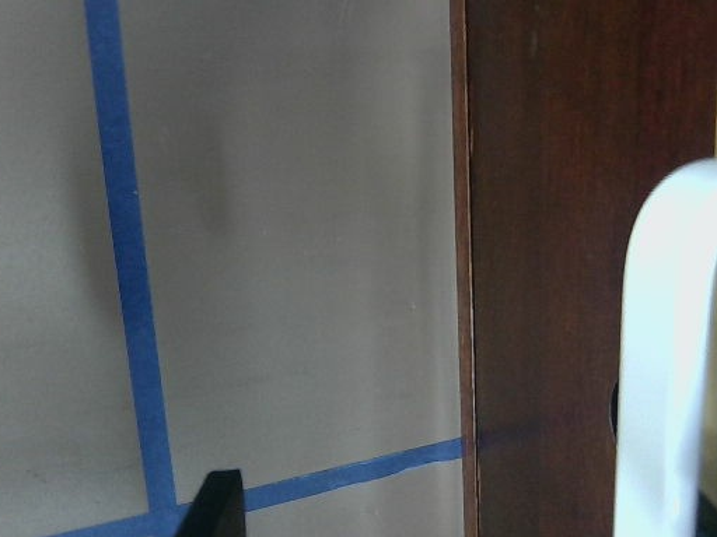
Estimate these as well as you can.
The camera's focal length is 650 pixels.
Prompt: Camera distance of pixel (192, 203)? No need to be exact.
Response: ~23 centimeters

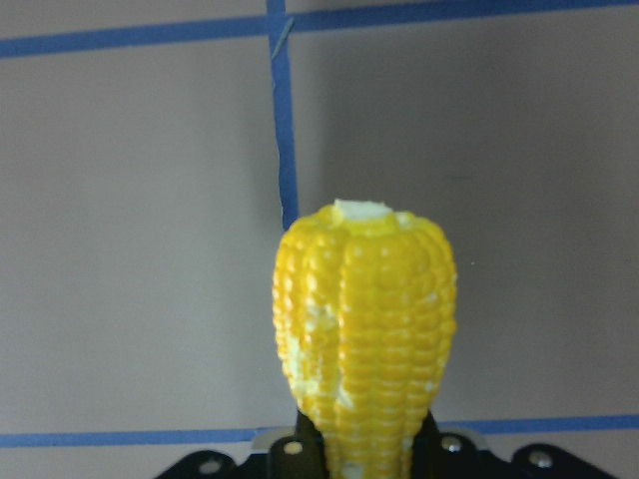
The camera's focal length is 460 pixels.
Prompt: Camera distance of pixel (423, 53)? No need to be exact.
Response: ~25 centimeters

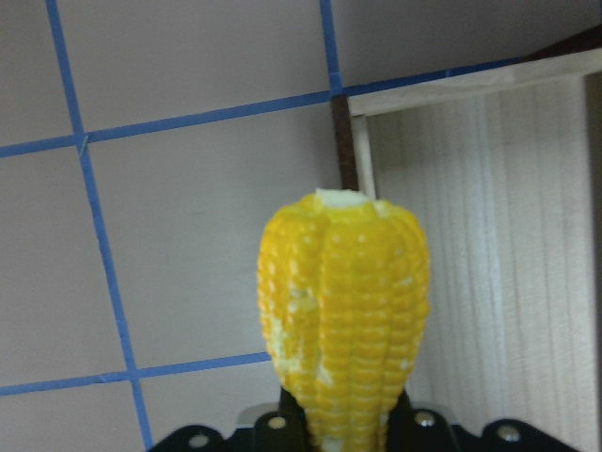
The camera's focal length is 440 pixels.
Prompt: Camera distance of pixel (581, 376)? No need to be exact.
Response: ~40 centimeters

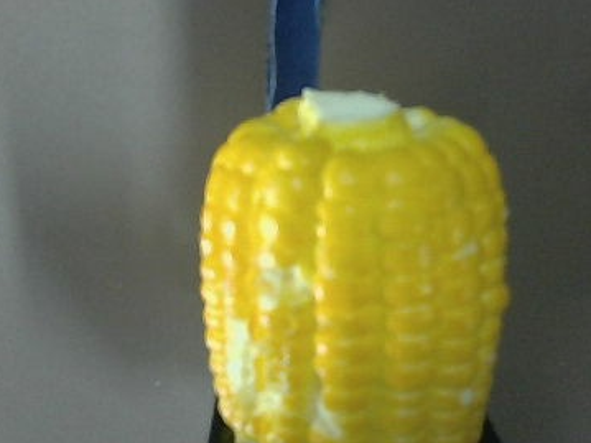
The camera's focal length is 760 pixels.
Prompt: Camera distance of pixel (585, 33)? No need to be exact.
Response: ~14 centimeters

